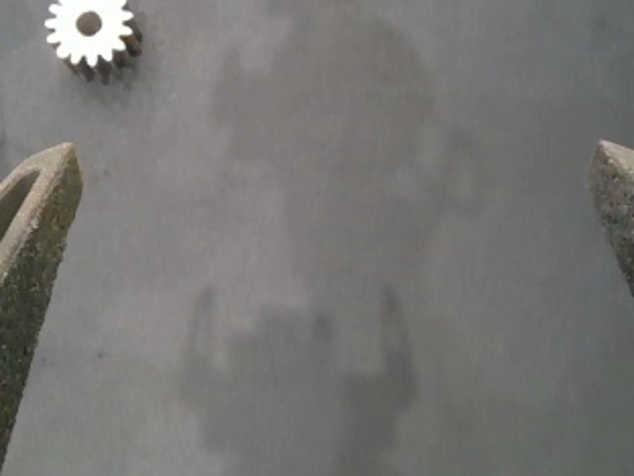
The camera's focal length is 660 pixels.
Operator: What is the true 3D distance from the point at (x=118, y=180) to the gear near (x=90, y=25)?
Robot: ~0.092m
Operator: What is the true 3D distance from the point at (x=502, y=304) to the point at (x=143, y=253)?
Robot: ~0.212m
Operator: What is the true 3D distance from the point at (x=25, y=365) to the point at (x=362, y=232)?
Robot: ~0.304m
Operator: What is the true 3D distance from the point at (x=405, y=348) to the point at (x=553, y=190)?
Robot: ~0.130m
